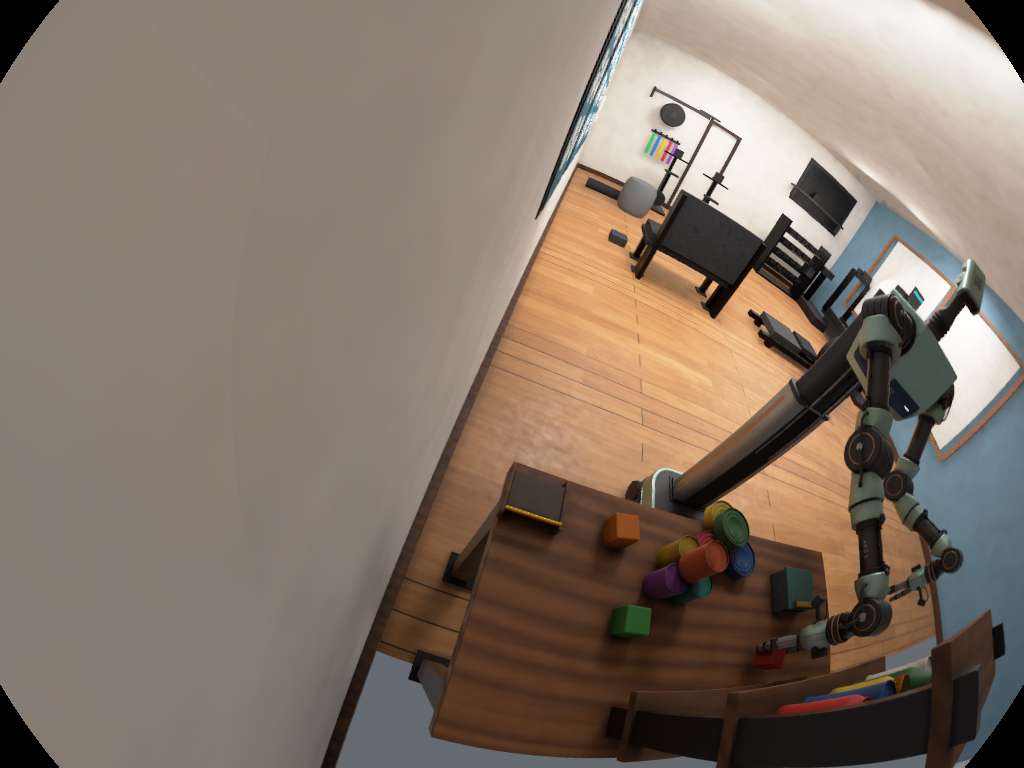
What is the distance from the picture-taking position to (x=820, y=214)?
16.563ft

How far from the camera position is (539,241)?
2912 millimetres

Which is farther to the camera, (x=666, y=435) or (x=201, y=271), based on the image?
(x=666, y=435)

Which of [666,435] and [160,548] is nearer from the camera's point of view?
[160,548]

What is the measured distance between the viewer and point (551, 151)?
851mm

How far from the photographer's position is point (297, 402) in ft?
0.532

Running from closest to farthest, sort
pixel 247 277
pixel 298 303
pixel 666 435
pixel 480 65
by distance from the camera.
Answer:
pixel 247 277 < pixel 298 303 < pixel 480 65 < pixel 666 435

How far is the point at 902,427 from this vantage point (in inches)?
127.47

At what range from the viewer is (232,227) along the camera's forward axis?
0.077 metres

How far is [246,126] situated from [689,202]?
3420 mm

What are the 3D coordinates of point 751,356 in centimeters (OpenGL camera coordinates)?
(246.0, 28.2, -310.2)

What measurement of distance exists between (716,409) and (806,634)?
218.2cm

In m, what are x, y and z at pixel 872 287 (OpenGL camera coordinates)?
(7.192, 1.925, -4.340)

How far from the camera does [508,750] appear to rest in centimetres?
31.9

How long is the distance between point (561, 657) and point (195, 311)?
599 millimetres

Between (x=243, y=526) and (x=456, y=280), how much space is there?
371 mm

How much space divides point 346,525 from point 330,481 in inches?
4.51

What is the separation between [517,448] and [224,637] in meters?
1.538

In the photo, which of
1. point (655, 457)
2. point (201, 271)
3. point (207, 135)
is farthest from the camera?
point (655, 457)

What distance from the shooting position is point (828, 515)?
6.454 ft

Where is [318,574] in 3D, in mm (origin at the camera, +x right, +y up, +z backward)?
(-184, -181, -272)

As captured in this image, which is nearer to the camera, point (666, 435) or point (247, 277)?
point (247, 277)

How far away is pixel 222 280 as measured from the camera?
0.083 m
